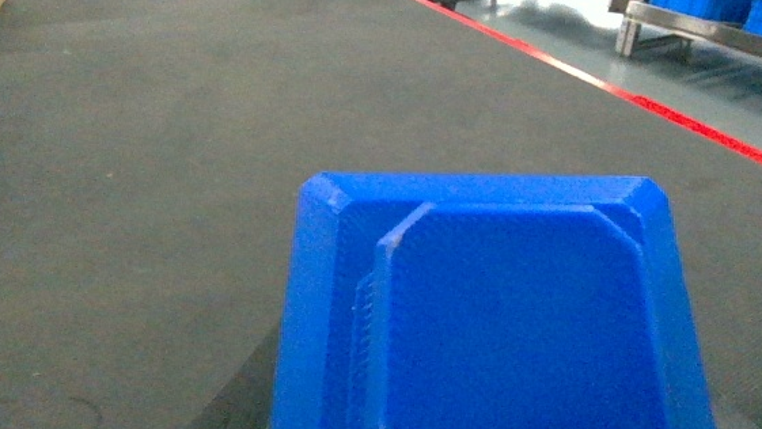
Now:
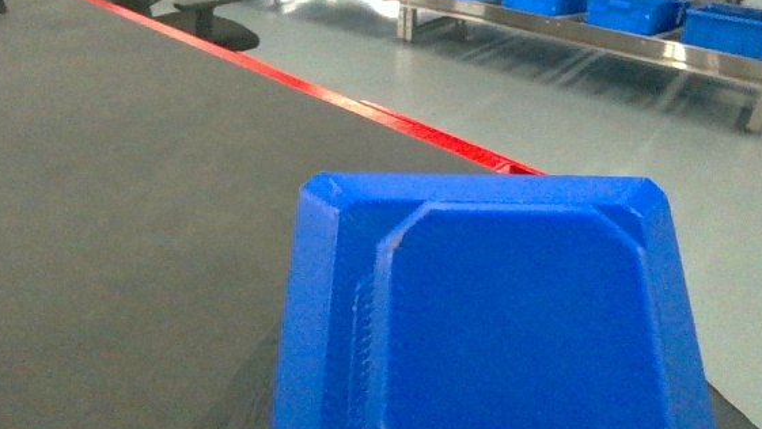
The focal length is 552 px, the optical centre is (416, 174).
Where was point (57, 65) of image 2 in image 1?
[373, 33]
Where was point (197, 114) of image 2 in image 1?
[495, 85]
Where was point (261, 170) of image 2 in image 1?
[561, 138]
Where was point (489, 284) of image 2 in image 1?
on the gripper
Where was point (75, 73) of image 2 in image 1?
[388, 41]
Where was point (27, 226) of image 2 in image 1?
[388, 147]
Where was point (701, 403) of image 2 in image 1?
on the gripper
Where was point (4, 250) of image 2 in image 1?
[378, 161]
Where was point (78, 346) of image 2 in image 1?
hidden
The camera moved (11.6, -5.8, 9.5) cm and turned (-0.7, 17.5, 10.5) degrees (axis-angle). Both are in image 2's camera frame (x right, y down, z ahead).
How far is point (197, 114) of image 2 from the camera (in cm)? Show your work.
Match in image 1: (495, 85)
Lens distortion: small
With the camera's turn undone = (495, 85) rotated by (0.7, -17.5, -10.5) degrees = (307, 80)
Parallax in x = 307 − 197 = 110 px
Pixels from centre = 307 − 416 = -109 px
Depth = (focal length × move right − pixels from centre × move ahead) / parallax = (552 × 11.6 − (-109) × 9.5) / 110 = (6403.2 − (-1035.5)) / 110 = 7438.7 / 110 = 67.6 cm
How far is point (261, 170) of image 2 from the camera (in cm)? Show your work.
Match in image 1: (561, 138)
Lens distortion: small
With the camera's turn undone = (561, 138) rotated by (0.7, -17.5, -10.5) degrees = (381, 123)
Parallax in x = 381 − 261 = 120 px
Pixels from centre = 381 − 416 = -35 px
Depth = (focal length × move right − pixels from centre × move ahead) / parallax = (552 × 11.6 − (-35) × 9.5) / 120 = (6403.2 − (-332.5)) / 120 = 6735.7 / 120 = 56.1 cm
